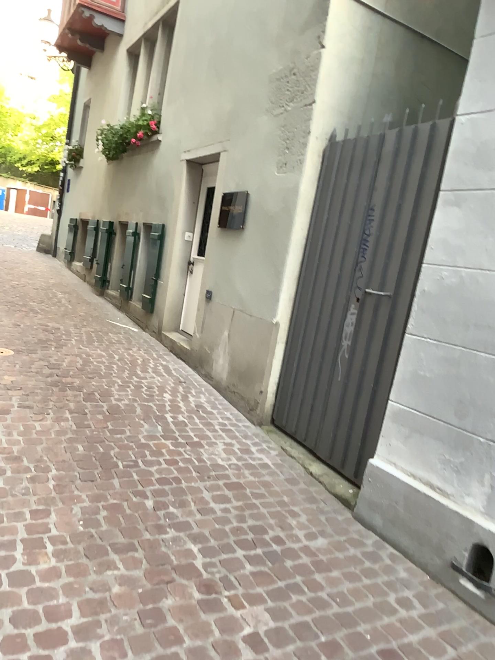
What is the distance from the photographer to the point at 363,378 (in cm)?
312

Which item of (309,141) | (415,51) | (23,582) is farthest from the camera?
(415,51)

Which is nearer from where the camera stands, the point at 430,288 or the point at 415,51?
the point at 430,288

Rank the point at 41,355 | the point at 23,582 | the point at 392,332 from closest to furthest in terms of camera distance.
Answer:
the point at 23,582 → the point at 392,332 → the point at 41,355

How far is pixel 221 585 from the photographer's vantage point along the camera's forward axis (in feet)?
6.93

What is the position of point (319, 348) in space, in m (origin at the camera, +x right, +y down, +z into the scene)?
(0.48, 0.16, 3.55)

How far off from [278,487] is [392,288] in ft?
4.16

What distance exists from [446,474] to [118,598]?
1474 millimetres

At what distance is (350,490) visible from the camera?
3.07 metres

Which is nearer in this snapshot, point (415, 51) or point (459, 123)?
point (459, 123)

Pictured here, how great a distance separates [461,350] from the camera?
2.45 meters

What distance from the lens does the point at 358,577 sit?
232 cm

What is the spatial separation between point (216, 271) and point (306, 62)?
1871 millimetres

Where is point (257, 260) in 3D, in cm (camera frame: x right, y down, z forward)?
(9, -48, 417)

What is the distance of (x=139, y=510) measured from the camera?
2.53m

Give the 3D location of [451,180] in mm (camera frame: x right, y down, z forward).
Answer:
(963, -670, 2568)

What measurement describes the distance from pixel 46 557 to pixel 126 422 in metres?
1.47

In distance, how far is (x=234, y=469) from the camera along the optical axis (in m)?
3.15

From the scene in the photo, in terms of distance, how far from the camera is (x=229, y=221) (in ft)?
15.1

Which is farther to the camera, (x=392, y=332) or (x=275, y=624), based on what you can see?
(x=392, y=332)

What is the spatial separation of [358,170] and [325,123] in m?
0.55

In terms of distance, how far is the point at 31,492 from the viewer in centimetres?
250

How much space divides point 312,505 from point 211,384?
2.03 m
